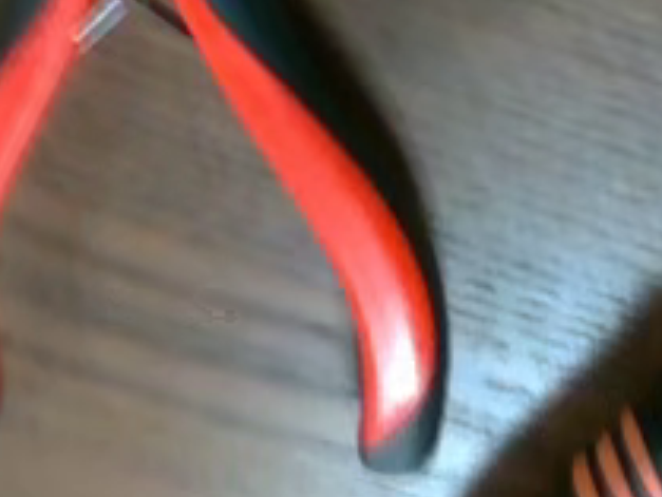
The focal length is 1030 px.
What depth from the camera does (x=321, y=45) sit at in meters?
0.125

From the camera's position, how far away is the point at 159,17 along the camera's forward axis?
12.4cm

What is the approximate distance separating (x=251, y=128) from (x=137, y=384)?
5.2 cm

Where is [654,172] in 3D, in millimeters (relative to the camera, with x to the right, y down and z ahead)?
(40, -10, 131)

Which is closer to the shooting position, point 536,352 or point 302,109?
point 302,109

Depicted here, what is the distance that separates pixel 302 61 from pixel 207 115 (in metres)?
0.017

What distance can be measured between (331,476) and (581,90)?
7.1 cm

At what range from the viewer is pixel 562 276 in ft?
0.457

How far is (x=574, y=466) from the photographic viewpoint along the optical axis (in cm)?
15.1

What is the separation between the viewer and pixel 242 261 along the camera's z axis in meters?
0.141

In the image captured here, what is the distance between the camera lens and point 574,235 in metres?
0.136

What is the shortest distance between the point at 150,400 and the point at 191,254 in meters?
0.027

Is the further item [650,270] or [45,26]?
[650,270]

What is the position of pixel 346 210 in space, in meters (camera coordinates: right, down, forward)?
(0.002, -0.005, 0.123)

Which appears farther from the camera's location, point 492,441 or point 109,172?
point 492,441

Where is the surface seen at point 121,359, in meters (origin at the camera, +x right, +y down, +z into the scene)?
(-0.031, 0.016, 0.151)

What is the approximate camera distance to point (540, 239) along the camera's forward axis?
136 mm

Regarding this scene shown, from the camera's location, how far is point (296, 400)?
153 mm

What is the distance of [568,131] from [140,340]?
0.218ft

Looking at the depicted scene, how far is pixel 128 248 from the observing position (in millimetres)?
141
